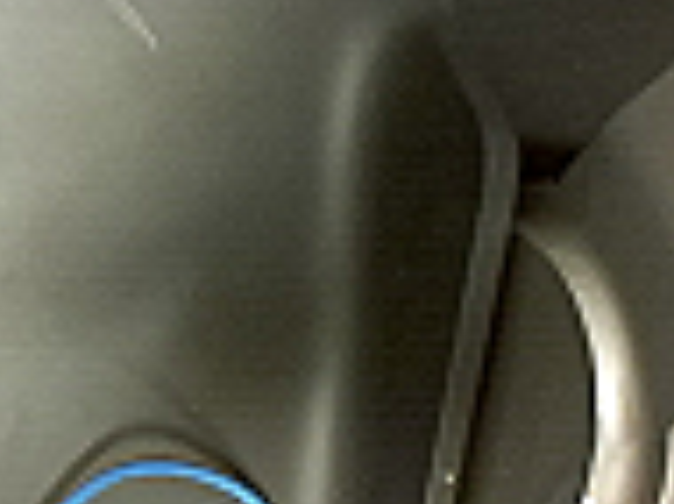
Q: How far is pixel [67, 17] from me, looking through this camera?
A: It's about 176 mm away.
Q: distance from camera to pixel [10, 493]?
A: It's roughly 178 mm from the lens.
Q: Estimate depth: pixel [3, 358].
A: Maybe 176 mm.
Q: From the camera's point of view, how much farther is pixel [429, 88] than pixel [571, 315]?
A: Roughly 31 mm.
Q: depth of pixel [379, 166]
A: Approximately 197 mm.
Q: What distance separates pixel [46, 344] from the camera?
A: 179 mm or so.
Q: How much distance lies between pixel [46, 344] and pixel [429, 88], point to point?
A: Straight line: 133 mm.
